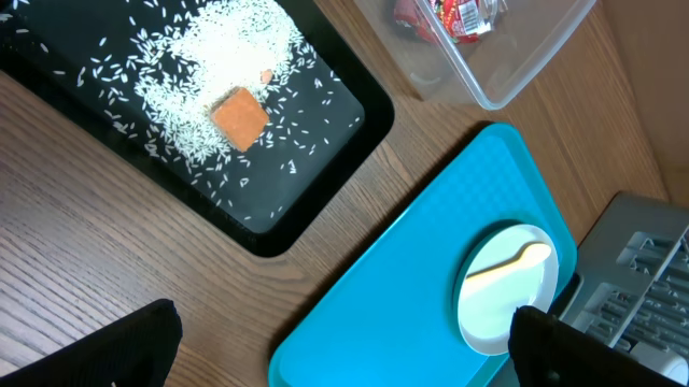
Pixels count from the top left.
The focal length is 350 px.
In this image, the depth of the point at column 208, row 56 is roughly 0.287 m.
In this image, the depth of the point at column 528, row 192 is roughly 0.472 m.
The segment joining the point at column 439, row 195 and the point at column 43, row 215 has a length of 0.372 m.
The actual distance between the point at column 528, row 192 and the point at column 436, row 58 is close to 0.260 m.
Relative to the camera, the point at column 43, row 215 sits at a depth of 0.263 m.
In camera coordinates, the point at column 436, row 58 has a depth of 0.311 m.
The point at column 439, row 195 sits 0.412 m from the camera.
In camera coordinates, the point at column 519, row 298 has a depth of 0.501 m.
